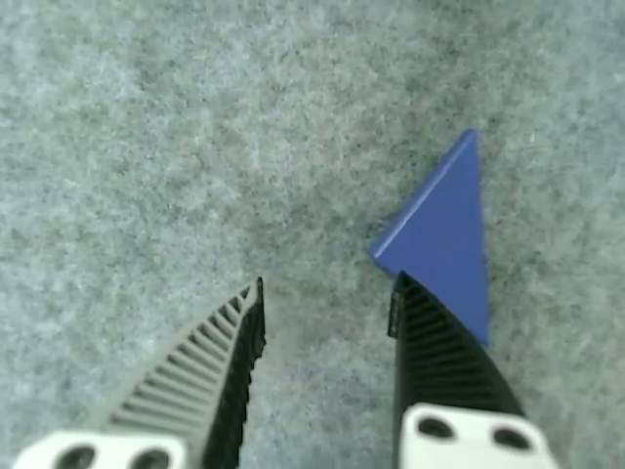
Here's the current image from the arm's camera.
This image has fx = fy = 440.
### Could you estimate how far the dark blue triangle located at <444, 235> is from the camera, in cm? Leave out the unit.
13.4

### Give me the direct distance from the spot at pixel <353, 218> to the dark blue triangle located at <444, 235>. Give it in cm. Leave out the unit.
2.8

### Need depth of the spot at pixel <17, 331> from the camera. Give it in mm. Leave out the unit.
131

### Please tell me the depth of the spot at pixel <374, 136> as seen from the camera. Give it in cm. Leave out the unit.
13.7

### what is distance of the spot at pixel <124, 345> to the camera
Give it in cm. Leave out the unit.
13.5

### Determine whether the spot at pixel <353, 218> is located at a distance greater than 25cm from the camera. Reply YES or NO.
NO.

